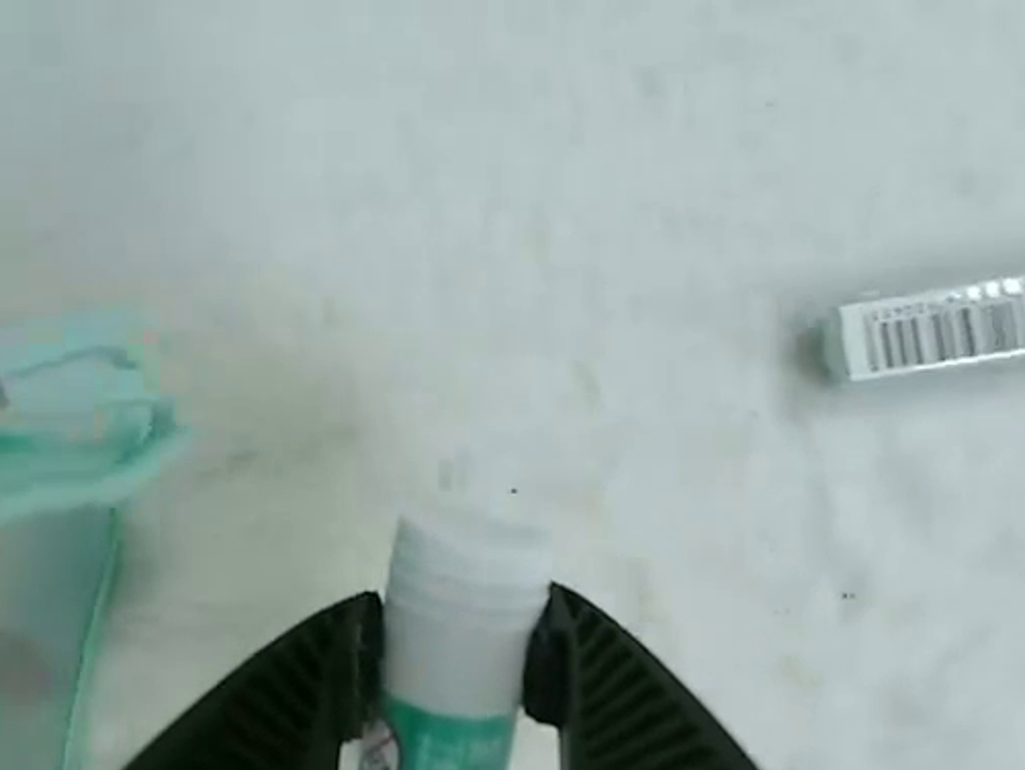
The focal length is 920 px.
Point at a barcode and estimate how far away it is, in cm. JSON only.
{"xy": [976, 326], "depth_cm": 19.3}
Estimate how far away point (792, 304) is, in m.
0.202
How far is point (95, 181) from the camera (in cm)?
22.8
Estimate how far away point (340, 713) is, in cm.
11.6
